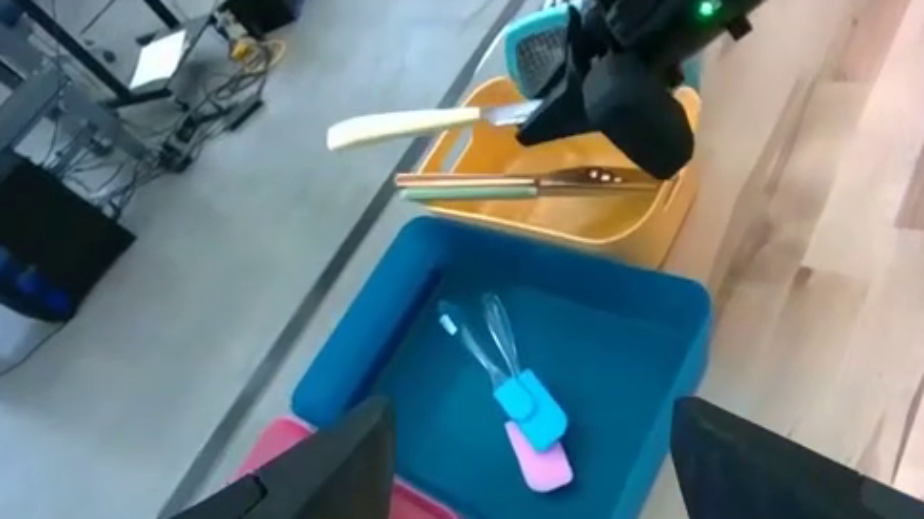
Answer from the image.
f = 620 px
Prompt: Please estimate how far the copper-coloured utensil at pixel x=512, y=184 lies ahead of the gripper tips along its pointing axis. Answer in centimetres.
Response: Approximately 39.5 centimetres.

